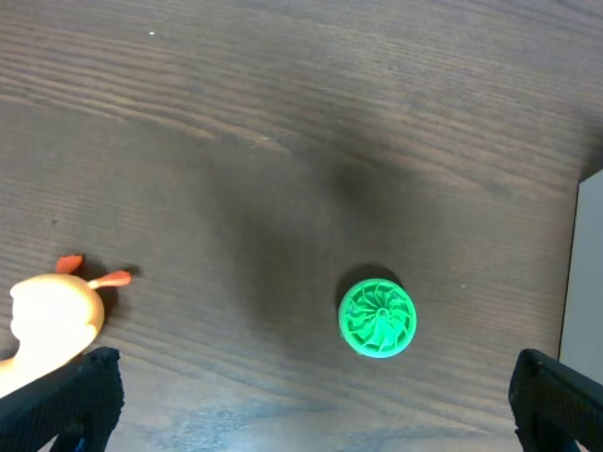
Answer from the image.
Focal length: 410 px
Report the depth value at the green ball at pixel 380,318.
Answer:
about 266 mm
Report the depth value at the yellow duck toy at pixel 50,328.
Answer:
about 253 mm
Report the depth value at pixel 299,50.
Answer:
about 368 mm
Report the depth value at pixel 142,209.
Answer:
about 314 mm
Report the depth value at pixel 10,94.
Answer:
about 342 mm
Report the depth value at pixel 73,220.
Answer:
about 309 mm
